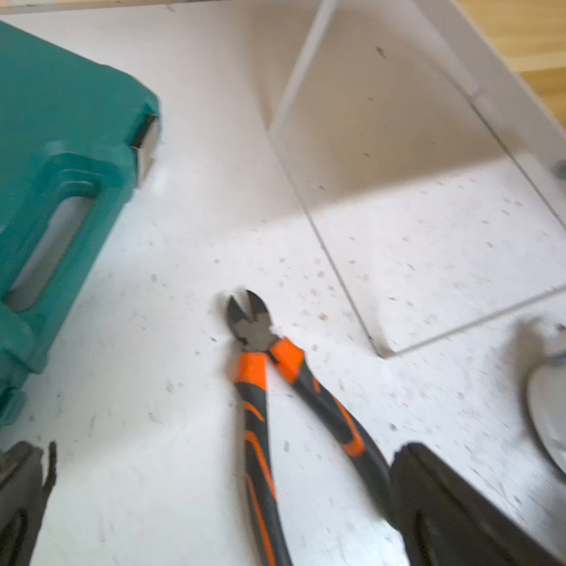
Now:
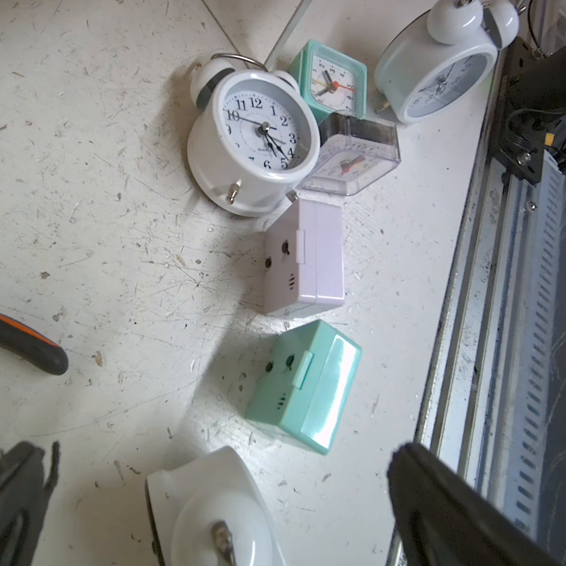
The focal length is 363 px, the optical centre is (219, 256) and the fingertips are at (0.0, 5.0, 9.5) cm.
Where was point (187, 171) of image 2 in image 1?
[523, 408]
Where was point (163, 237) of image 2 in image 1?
[488, 453]
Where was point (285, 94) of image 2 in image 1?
out of view
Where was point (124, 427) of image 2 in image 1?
out of view
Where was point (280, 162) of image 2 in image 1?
out of view
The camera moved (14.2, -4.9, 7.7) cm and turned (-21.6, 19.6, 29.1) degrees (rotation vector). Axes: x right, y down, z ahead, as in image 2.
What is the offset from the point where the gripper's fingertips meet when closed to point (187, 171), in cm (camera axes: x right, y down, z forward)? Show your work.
Match in image 1: (523, 408)
Lens distortion: small
With the camera's turn undone = (523, 408) rotated by (21.6, -19.6, -29.1) degrees = (351, 149)
Parallax in x = 351 - 187 = 164 px
Pixels from centre = 351 - 219 = 132 px
Depth = (focal length * move right - pixels from centre * move ahead) / parallax = (363 * 14.2 - 132 * 7.7) / 164 = (5154.6 - 1016.4) / 164 = 4138.2 / 164 = 25.2 cm
Right of the camera: about -2.2 cm
Down from the camera: about -5.6 cm
From the fingertips = (right, down, depth) - fingertips = (-2.2, -5.6, 25.2) - (0.0, 5.0, 9.5) = (-2.2, -10.6, 15.7) cm
Would closing now pinch that exact spot? no
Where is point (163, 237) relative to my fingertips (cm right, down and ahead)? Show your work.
Match in image 1: (488, 453)
Lens distortion: small
With the camera's turn undone = (488, 453) rotated by (21.6, -19.6, -29.1) degrees = (339, 195)
Parallax in x = 339 - 163 = 176 px
Pixels from centre = 339 - 219 = 120 px
Depth = (focal length * move right - pixels from centre * move ahead) / parallax = (363 * 14.2 - 120 * 7.7) / 176 = (5154.6 - 924) / 176 = 4230.6 / 176 = 24.0 cm
Right of the camera = (x - centre x) * depth / focal length = (163 - 219) * 24.0 / 363 = -3.7 cm
Down from the camera = (y - centre y) * depth / focal length = (237 - 256) * 24.0 / 363 = -1.3 cm
From the fingertips = (right, down, depth) - fingertips = (-3.7, -1.3, 24.0) - (0.0, 5.0, 9.5) = (-3.7, -6.3, 14.5) cm
Would closing now pinch that exact spot? no
